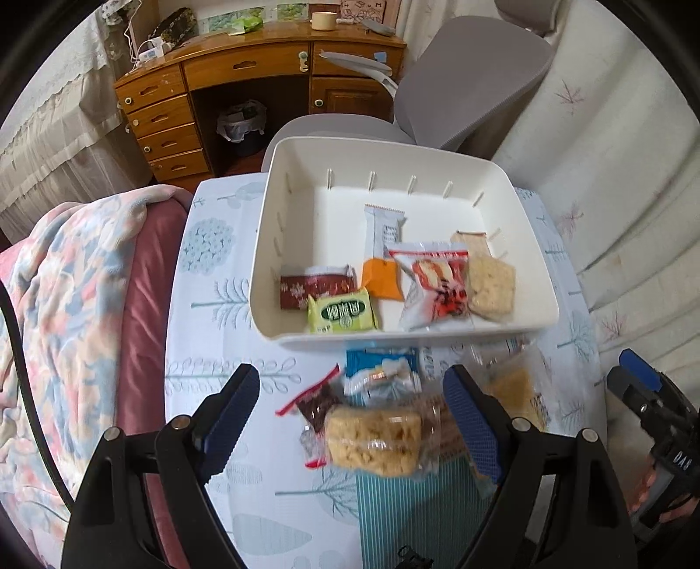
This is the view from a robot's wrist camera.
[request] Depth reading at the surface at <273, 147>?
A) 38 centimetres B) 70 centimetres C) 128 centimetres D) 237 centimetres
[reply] B
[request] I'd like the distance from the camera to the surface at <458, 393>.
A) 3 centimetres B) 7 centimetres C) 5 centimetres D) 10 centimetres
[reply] D
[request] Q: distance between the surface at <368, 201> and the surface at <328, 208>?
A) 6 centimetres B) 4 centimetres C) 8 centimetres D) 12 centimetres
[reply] A
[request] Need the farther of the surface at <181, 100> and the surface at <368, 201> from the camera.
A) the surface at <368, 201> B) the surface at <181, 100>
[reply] B
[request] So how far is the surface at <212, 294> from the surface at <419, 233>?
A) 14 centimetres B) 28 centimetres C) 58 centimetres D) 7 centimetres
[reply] B
